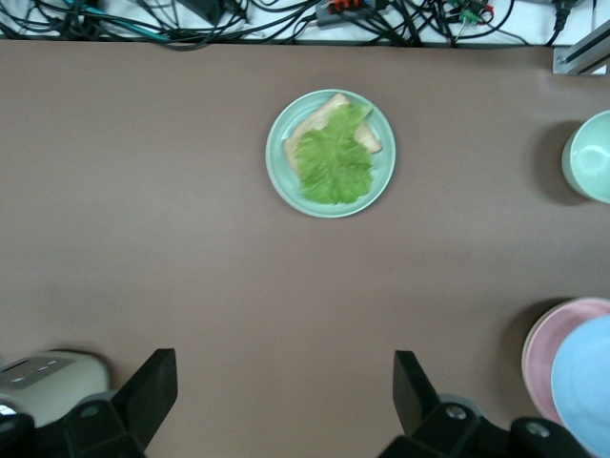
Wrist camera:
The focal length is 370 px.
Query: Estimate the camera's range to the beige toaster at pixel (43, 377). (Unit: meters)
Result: ~0.52 m
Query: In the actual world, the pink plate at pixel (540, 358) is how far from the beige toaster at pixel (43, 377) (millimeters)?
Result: ~727 mm
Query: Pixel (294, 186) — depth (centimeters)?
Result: ~59 cm
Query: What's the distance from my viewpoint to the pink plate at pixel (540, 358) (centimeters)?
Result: ~55 cm
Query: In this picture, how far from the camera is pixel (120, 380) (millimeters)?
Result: ~611 mm
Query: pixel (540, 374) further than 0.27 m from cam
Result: yes
